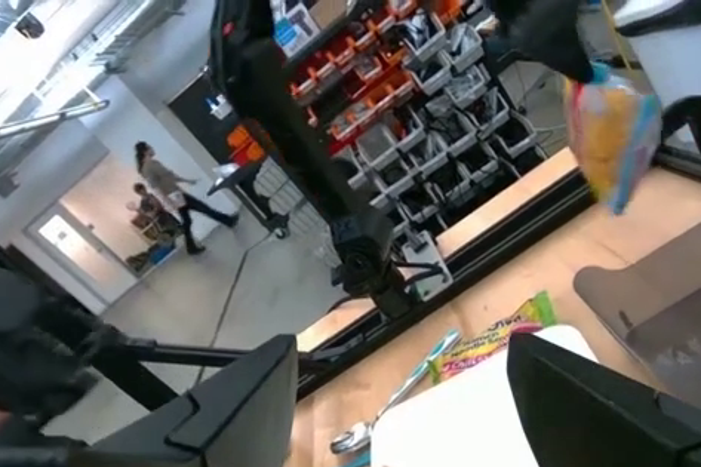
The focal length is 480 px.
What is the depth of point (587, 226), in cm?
58.2
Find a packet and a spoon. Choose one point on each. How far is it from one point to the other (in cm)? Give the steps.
Packet: at (532, 318), depth: about 48.0 cm
Spoon: at (350, 442), depth: about 54.9 cm
Difference in the image plane: about 23.8 cm
Depth difference = 54.9 - 48.0 = 6.9 cm
Distance = sqrt(difference in the image plane^2 + depth difference^2) = sqrt(23.8^2 + 6.9^2) = 24.8 cm
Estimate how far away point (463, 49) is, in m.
2.000
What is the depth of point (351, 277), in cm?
63.3
